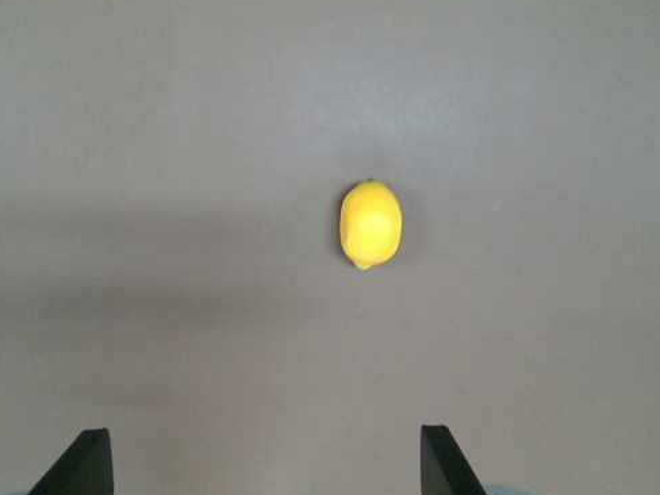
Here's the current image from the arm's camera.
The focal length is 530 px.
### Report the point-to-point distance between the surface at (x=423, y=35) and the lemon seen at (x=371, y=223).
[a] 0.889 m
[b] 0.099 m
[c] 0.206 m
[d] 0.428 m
c

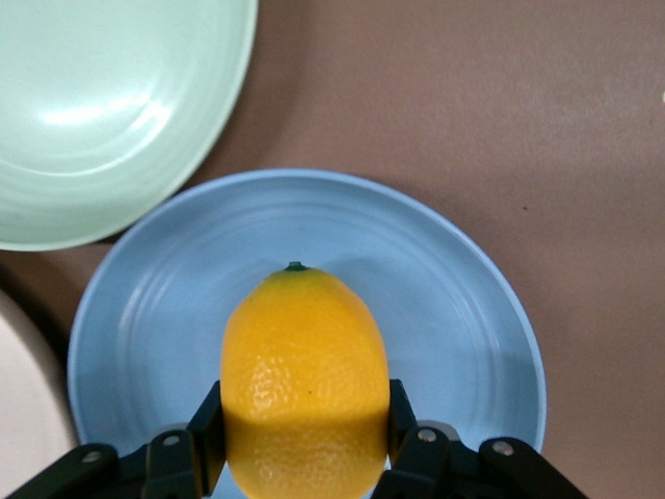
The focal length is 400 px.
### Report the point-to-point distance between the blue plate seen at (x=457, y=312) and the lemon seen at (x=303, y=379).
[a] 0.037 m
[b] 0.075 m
b

